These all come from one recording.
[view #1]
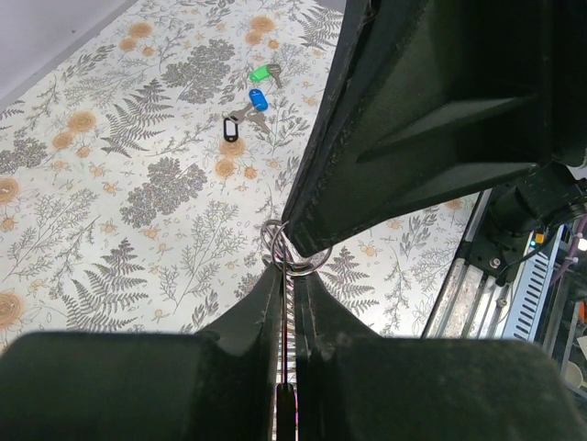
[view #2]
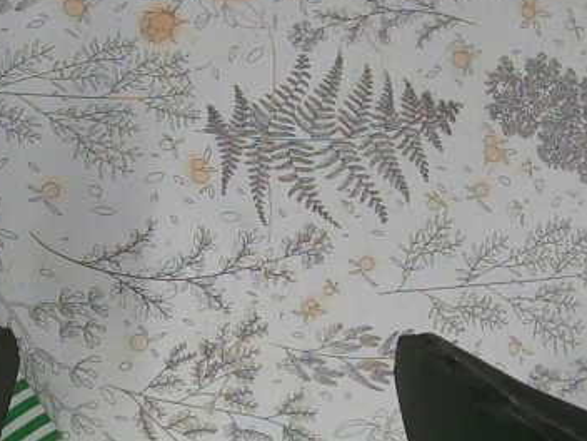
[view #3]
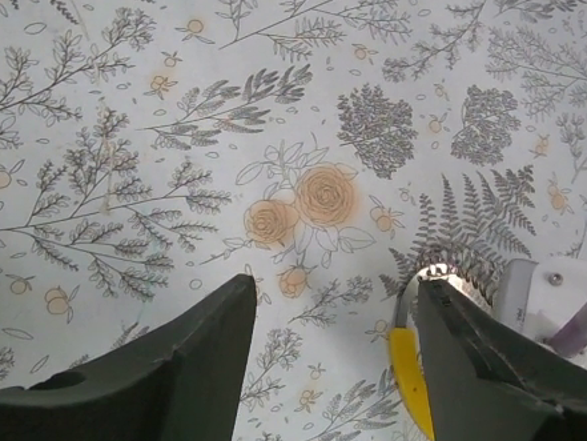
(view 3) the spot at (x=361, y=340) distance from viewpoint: 325 mm
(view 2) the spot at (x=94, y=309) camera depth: 318 mm
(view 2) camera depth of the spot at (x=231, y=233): 348 mm
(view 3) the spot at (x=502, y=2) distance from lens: 387 mm
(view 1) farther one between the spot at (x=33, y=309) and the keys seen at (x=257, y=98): the keys seen at (x=257, y=98)
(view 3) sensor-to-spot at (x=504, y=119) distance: 377 mm
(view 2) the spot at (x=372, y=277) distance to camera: 373 mm
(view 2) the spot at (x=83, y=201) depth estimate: 323 mm
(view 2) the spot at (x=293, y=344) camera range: 352 mm
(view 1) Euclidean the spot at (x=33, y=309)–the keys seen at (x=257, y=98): 435 mm
